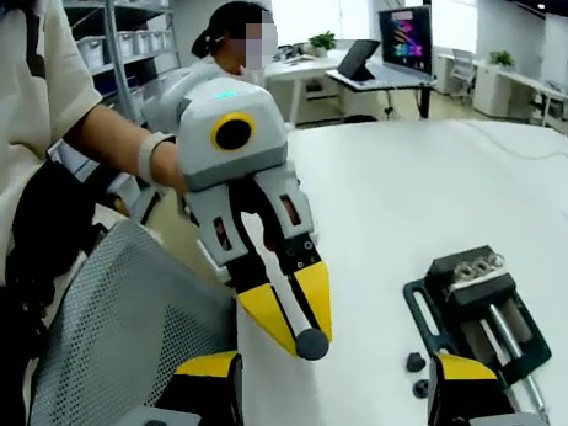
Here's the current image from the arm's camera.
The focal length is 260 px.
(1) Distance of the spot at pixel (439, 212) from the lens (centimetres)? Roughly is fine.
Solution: 34 cm
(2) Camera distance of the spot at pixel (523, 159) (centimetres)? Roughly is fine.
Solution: 43 cm
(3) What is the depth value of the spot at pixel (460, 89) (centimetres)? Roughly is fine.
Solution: 315 cm
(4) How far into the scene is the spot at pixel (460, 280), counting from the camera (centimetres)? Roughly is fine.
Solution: 20 cm
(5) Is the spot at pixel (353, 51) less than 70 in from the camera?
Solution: yes
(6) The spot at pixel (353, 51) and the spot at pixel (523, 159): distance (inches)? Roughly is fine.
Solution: 25 in
